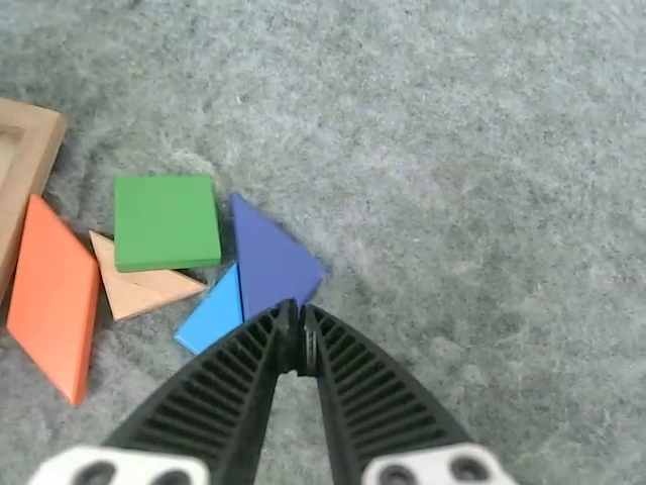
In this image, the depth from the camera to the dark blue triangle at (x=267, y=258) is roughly 0.172 m.
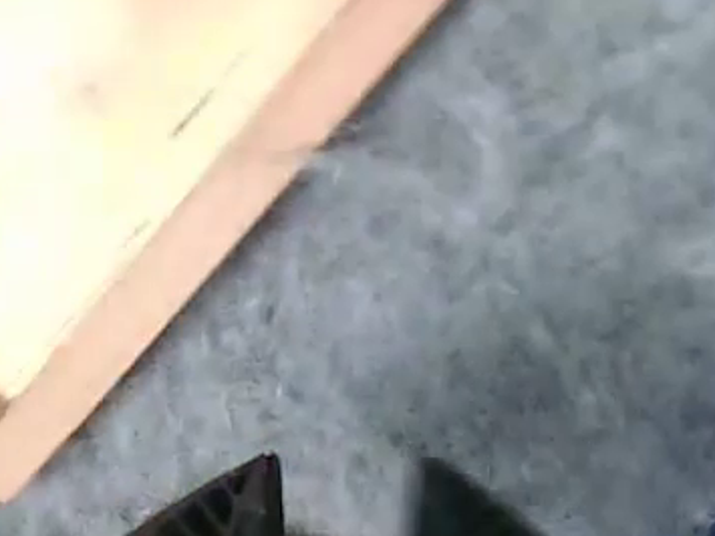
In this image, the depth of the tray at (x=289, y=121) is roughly 0.129 m.
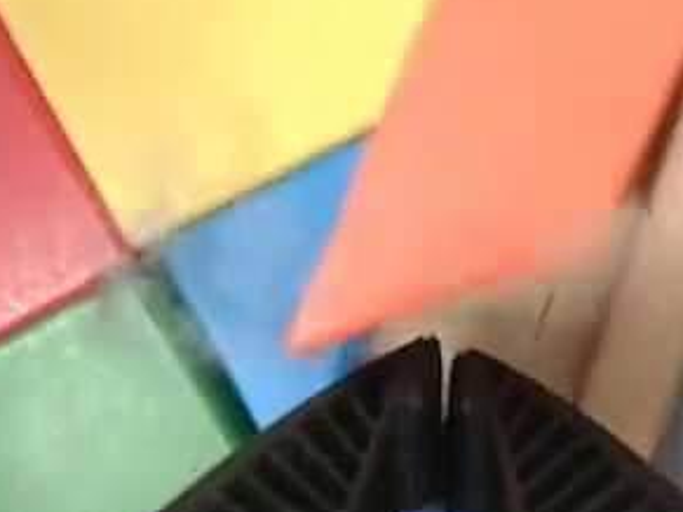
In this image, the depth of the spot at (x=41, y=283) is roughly 0.127 m.
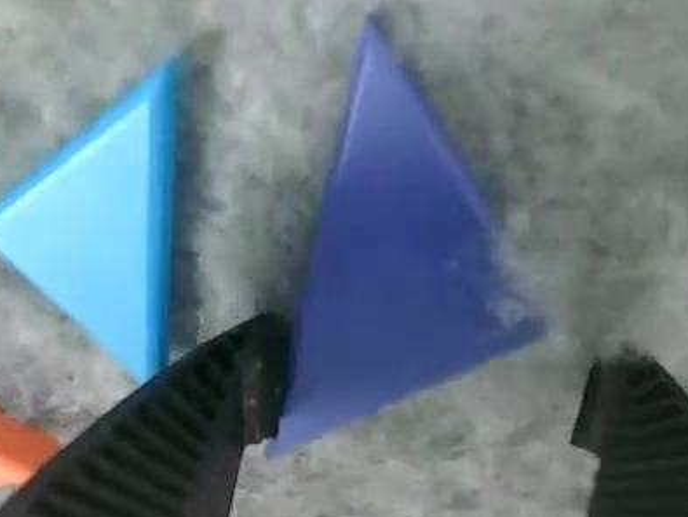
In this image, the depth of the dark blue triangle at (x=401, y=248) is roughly 0.107 m.
